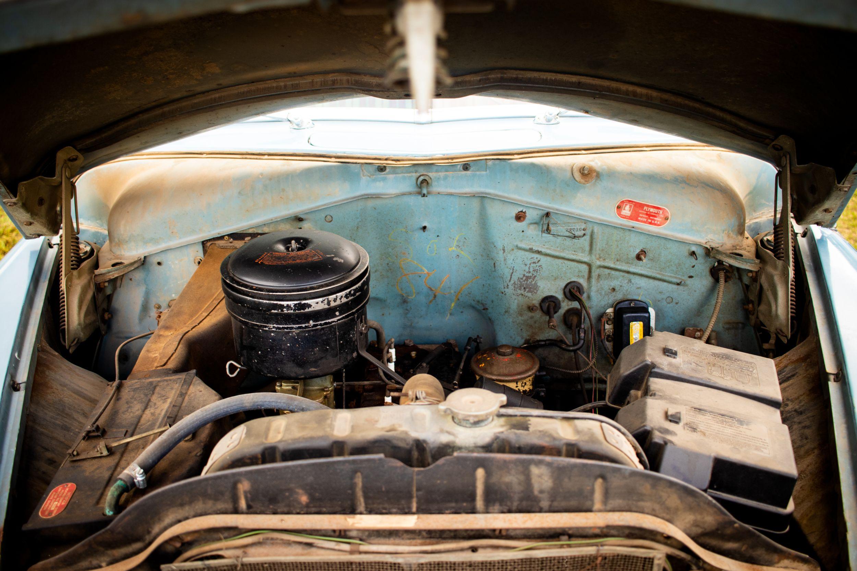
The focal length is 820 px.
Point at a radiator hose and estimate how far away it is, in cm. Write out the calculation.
Location: (192, 427)
Endpoints: (105, 503), (300, 396)
Size in the image = sqrt((300 - 105)**2 + (503 - 396)**2) = 222 px
Physical size ~ 31.8 cm
Depth = focal length * physical size / size in the image = 820 * 31.8 / 222 = 117.5 cm
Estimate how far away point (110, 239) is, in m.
1.757
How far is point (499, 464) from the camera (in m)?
1.032
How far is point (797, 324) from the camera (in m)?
1.544
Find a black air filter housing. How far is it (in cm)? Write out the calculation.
Location: (296, 301)
Endpoints: (278, 376), (313, 231)
Size in the image = sqrt((313 - 278)**2 + (376 - 231)**2) = 149 px
Physical size ~ 24.9 cm
Depth = focal length * physical size / size in the image = 820 * 24.9 / 149 = 137.0 cm
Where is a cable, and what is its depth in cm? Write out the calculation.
Location: (715, 305)
Endpoints: (703, 342), (725, 271)
Size in the image = sqrt((725 - 703)**2 + (342 - 271)**2) = 74 px
Physical size ~ 15.2 cm
Depth = focal length * physical size / size in the image = 820 * 15.2 / 74 = 168.4 cm
